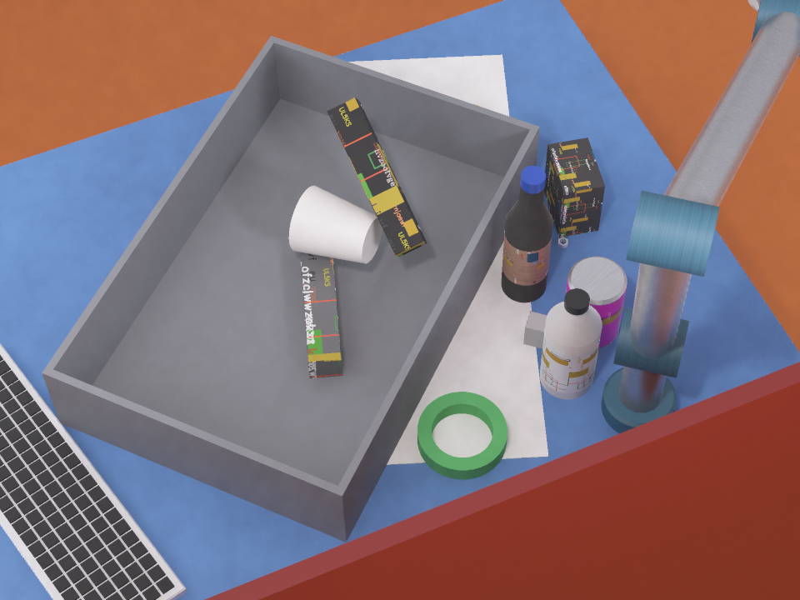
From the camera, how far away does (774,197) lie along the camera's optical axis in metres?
3.05

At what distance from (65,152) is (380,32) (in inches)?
44.17

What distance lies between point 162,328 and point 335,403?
10.03 inches

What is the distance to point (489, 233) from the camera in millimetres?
2118

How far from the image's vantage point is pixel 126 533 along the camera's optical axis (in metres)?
1.96

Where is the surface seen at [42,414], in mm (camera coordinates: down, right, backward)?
(143, -447, -2057)

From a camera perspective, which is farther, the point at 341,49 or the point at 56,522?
the point at 341,49

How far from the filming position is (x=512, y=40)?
242.5 centimetres

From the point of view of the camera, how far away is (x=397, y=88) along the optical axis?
2228 millimetres

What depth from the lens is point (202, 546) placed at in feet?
6.47

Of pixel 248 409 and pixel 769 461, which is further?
pixel 248 409

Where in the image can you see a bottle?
(570, 347)

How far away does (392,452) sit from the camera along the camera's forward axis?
6.668 feet

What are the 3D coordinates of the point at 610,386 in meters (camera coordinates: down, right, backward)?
(0.108, 0.262, -2.049)

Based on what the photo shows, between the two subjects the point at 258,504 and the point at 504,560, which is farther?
the point at 258,504

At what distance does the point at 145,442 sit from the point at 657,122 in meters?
1.50

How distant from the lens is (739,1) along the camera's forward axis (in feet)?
10.93

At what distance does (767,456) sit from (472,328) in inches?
20.49
